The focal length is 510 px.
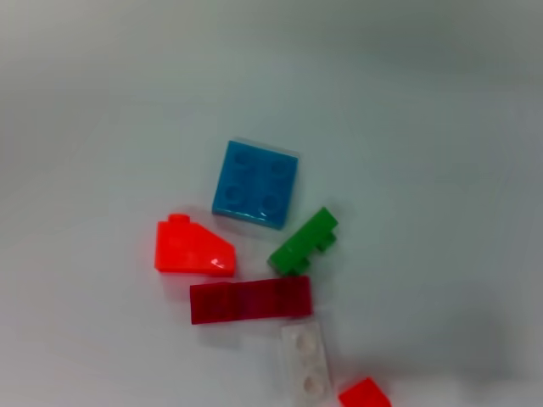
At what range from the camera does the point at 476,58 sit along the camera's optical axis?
25.0 cm

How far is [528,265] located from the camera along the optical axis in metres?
0.229

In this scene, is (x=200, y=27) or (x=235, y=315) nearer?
(x=235, y=315)

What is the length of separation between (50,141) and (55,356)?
0.089 metres

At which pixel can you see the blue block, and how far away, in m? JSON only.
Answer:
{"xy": [256, 183], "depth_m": 0.216}

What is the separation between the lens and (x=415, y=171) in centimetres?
23.4

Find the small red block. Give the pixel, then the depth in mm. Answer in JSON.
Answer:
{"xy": [364, 393], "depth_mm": 204}

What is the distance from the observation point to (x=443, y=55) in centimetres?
24.9

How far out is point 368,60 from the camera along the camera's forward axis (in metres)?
0.245

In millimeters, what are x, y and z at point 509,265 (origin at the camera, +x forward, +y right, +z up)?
(229, 103, -26)

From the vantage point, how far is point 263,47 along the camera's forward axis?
0.791 ft

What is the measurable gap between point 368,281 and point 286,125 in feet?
0.257

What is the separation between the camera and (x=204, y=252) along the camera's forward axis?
20.5 centimetres

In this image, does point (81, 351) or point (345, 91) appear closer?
point (81, 351)

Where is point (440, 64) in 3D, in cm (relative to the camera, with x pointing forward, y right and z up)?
(24.7, 7.8, 6.8)

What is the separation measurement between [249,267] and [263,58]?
9.7 centimetres

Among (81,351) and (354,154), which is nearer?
(81,351)

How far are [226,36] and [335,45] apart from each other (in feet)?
0.170

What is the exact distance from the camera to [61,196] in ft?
0.711
